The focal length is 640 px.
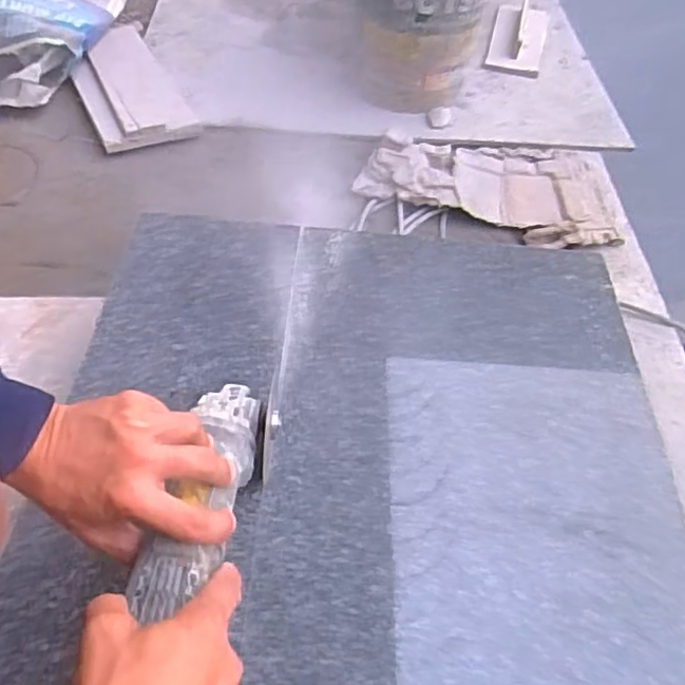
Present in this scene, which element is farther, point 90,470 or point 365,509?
point 365,509

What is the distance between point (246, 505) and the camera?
1.894ft

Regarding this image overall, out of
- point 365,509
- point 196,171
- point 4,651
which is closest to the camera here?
point 4,651

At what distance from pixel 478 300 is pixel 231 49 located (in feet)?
3.423

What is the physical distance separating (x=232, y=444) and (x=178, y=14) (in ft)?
4.656

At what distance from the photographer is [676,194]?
4.831 feet

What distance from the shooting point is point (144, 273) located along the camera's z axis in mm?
743

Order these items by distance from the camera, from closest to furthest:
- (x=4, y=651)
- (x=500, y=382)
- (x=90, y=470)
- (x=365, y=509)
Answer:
(x=90, y=470) → (x=4, y=651) → (x=365, y=509) → (x=500, y=382)

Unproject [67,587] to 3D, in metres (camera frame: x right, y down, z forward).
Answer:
(-0.224, 0.199, 0.521)

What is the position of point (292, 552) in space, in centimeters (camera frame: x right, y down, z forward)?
(-4.3, 17.9, 55.6)

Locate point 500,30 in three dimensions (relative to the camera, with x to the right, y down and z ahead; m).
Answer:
(0.391, -0.774, 1.587)

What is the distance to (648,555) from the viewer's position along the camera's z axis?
584 mm

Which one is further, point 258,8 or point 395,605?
point 258,8

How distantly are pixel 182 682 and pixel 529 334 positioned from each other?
531mm

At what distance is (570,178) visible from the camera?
1.228 metres

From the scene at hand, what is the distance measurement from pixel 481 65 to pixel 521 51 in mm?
120

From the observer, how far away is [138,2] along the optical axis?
5.322 feet

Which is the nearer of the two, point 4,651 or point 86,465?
point 86,465

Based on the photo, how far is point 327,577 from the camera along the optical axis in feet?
1.786

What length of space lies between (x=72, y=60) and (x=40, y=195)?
1.060 feet

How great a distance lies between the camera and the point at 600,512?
607mm

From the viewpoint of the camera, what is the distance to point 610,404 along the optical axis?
688mm

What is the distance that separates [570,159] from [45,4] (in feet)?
3.640
